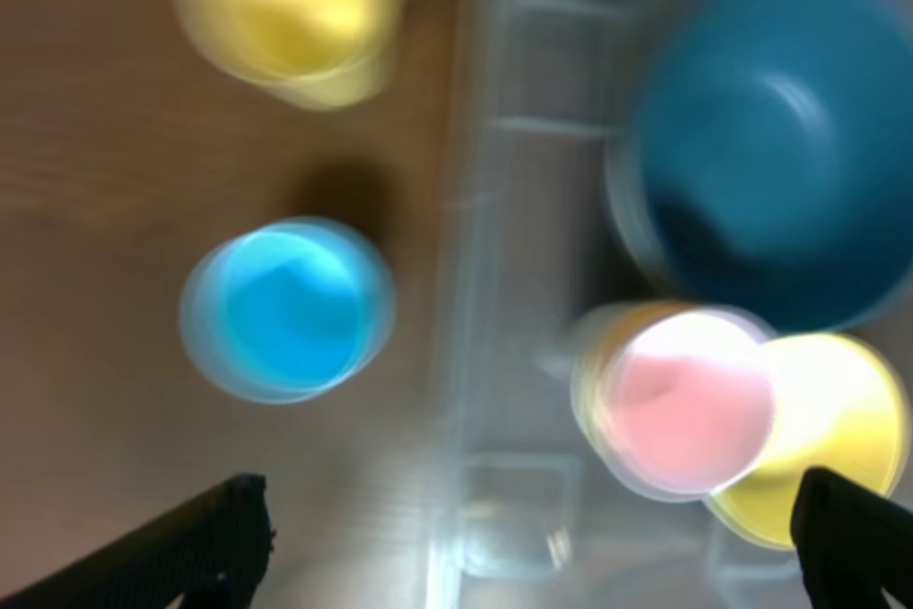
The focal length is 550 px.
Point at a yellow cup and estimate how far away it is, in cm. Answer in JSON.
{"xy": [288, 34], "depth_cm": 26.1}
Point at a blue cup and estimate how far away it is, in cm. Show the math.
Location: (288, 308)
Edge pixels: (187, 349), (388, 274)
Apparent span = sqrt((388 - 187)^2 + (349 - 274)^2) = 215 px
Actual span ≈ 12.6 cm
Depth = focal length * actual span / apparent span = 550 * 12.6 / 215 = 32.2 cm
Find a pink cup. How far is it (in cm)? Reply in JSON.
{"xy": [685, 398], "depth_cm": 22.5}
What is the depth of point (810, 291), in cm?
29.5
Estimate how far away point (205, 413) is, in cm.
32.6
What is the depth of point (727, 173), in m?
0.328
